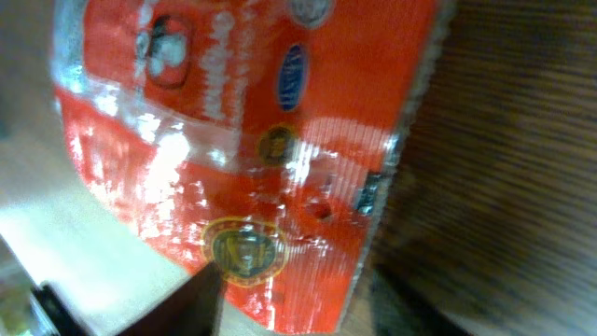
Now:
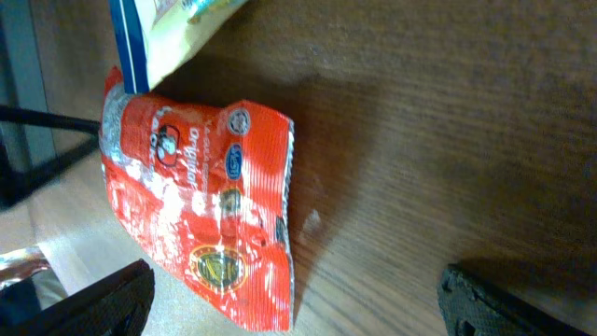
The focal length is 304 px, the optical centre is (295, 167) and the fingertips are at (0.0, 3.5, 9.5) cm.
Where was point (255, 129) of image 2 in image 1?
[343, 8]
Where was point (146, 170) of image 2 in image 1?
[129, 99]
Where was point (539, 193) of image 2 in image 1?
out of view
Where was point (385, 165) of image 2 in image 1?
[584, 84]
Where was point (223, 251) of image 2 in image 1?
[255, 226]
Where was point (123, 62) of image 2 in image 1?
out of view
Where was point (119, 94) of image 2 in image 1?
out of view
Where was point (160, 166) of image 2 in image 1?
[154, 89]
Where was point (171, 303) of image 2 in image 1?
[161, 292]
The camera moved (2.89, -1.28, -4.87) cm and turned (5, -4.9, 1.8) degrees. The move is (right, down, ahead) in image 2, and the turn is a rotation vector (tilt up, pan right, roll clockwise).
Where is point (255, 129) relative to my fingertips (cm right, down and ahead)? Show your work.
In image 1: (343, 8)
Lens distortion: small
With the camera's turn undone = (343, 8) rotated by (-5, 4.9, -1.8) degrees = (363, 36)
Shift in x = 363 - 255 = 108 px
Pixels from centre = 363 - 295 = 68 px
Depth = (focal length * move right - pixels from centre * move ahead) / shift = (304 * 2.89 - 68 * (-4.87)) / 108 = (878.56 - (-331.16)) / 108 = 1209.72 / 108 = 11.2 cm
Right of the camera = (x - centre x) * depth / focal length = (255 - 295) * 11.2 / 304 = -1.5 cm
Down from the camera = (y - centre y) * depth / focal length = (129 - 167) * 11.2 / 304 = -1.4 cm
From the fingertips = (right, down, depth) - fingertips = (-1.5, -1.4, 11.2) - (0.0, 3.5, 9.5) = (-1.5, -4.9, 1.7) cm
If I closed now, would that point be between the fingertips? no
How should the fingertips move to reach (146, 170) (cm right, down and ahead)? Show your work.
In image 1: (129, 99)
Lens distortion: small
With the camera's turn undone = (129, 99) rotated by (-5, 4.9, -1.8) degrees = (162, 133)
Shift in y = 133 - 170 = -37 px
Pixels from centre = 133 - 167 = -34 px
Depth = (focal length * move down - pixels from centre * move ahead) / shift = (304 * (-1.28) - (-34) * (-4.87)) / (-37) = (-389.12 - 165.58) / (-37) = -554.7 / (-37) = 15.0 cm
Right of the camera = (x - centre x) * depth / focal length = (146 - 295) * 15.0 / 304 = -7.4 cm
Down from the camera = (y - centre y) * depth / focal length = (170 - 167) * 15.0 / 304 = 0.1 cm
From the fingertips = (right, down, depth) - fingertips = (-7.4, 0.1, 15.0) - (0.0, 3.5, 9.5) = (-7.4, -3.4, 5.5) cm
If I closed now, would that point be between the fingertips? no
